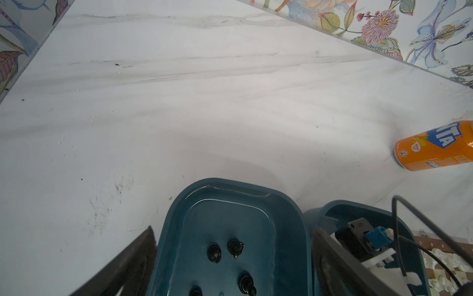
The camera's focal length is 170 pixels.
Question: How far should the hand move laterally to line up with the orange soda can? A rough figure will do. Say it as you would aloud.
Answer: three hundred fifty-eight millimetres right

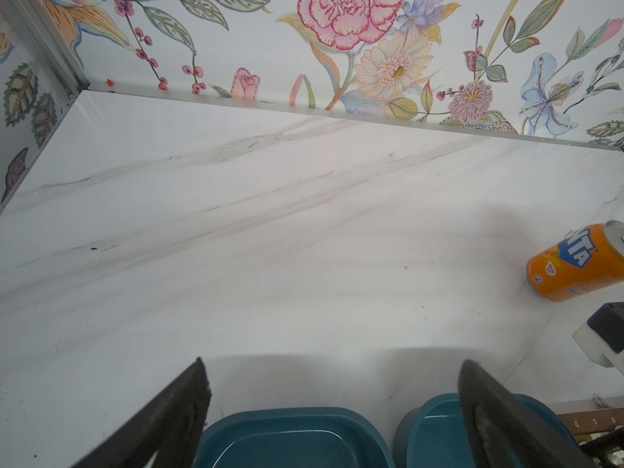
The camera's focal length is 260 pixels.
Question: How far should the hand move laterally to line up with the dark teal tray at column 295, row 437? A rough figure will do. Say it as you would aloud.
Answer: thirty-five millimetres left

